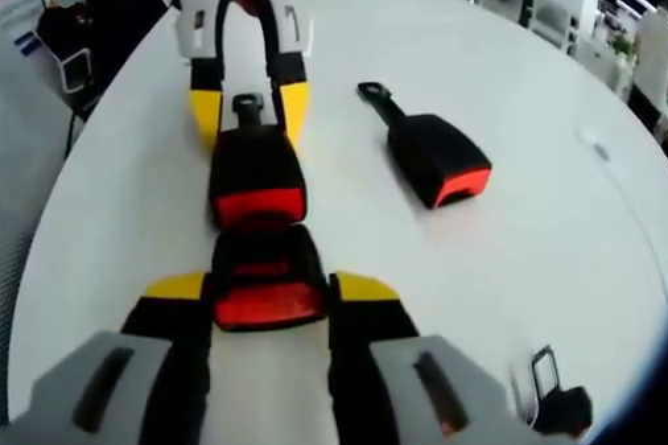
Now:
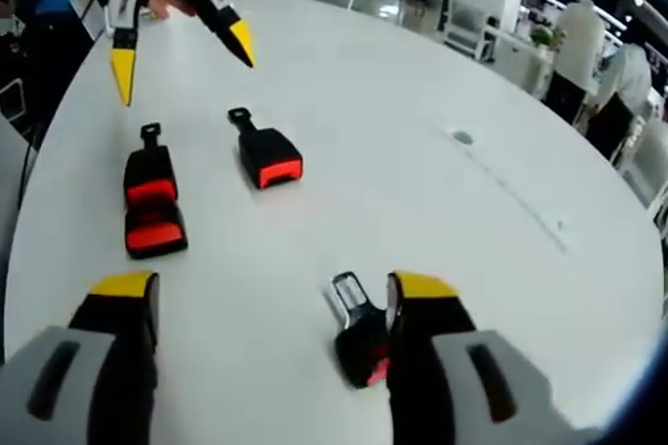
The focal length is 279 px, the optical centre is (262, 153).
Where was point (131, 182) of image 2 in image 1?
[223, 186]
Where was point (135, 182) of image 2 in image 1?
[231, 188]
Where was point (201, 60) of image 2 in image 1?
hidden
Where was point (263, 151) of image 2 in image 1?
[436, 150]
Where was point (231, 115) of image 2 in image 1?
[363, 90]
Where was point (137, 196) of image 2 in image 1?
[236, 211]
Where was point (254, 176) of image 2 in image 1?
[420, 186]
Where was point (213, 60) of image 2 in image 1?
[317, 25]
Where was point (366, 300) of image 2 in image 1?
[556, 385]
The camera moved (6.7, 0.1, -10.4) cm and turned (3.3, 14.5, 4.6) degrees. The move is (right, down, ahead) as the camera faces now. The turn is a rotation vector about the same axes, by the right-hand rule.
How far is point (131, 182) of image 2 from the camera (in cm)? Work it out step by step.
Match in image 1: (223, 186)
Lens distortion: too large to triangulate
Estimated depth ≈ 23.0 cm
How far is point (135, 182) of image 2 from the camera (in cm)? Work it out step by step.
Match in image 1: (231, 188)
Lens distortion: too large to triangulate
Estimated depth ≈ 23.1 cm
